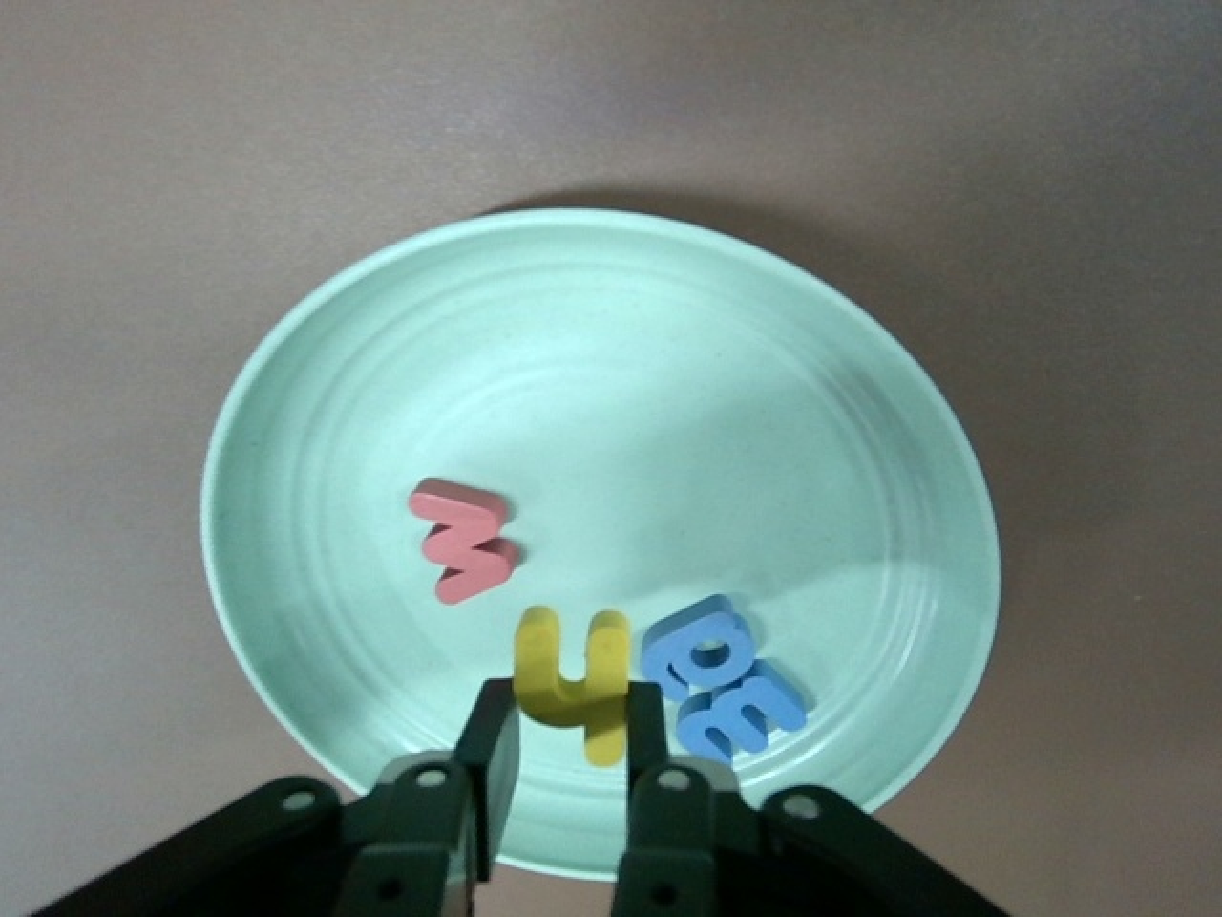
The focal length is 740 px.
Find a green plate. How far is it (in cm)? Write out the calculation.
Position in the image: (694, 425)
Edges: (203, 490), (993, 519)
Span in pixels = √((993 − 203)² + (519 − 490)²) = 791 px
Physical span ≈ 18.4 cm
Depth = focal length × physical span ÷ span in pixels = 740 × 18.4 ÷ 791 = 17.2 cm
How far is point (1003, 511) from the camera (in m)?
0.19
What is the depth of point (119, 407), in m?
0.21
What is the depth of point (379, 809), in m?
0.12
